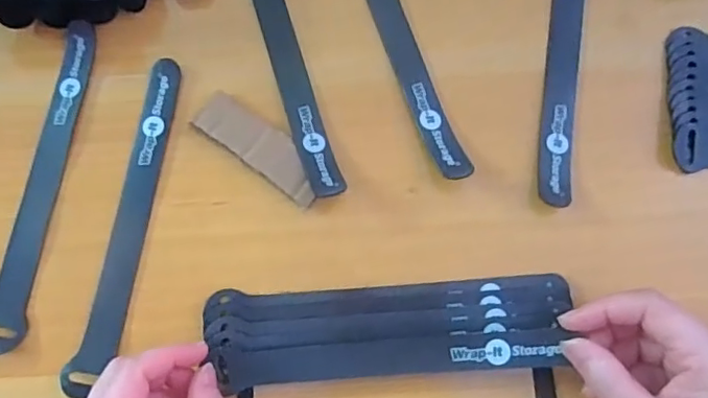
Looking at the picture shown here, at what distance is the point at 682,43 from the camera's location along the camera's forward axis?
1.242ft

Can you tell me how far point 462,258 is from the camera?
0.336 meters

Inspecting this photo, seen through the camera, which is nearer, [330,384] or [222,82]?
[330,384]

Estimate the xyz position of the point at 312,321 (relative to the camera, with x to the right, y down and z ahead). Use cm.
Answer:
(-2.3, 6.8, 32.5)

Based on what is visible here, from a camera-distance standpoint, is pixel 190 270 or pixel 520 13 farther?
pixel 520 13

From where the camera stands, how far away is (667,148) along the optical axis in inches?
14.05

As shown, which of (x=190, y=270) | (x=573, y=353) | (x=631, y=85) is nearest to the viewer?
(x=573, y=353)

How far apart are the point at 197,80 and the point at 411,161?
0.142 m

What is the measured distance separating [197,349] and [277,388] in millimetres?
53

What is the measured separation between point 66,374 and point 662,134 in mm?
367

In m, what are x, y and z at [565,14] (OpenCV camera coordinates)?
(0.135, -0.118, 0.385)

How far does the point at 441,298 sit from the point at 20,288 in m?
0.240

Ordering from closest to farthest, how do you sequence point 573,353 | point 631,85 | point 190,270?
point 573,353
point 190,270
point 631,85

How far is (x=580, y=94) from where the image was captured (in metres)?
0.369

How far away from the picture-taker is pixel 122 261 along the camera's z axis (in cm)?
33.5

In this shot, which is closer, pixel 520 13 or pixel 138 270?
pixel 138 270

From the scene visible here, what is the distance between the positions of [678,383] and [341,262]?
0.175 meters

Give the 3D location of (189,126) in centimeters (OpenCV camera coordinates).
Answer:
(-10.0, -4.3, 35.3)

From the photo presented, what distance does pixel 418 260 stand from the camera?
0.335 meters

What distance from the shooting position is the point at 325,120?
0.358 meters

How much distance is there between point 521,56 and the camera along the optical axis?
376mm

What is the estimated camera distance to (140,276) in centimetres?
33.1

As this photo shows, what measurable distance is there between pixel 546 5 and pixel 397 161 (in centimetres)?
14.6
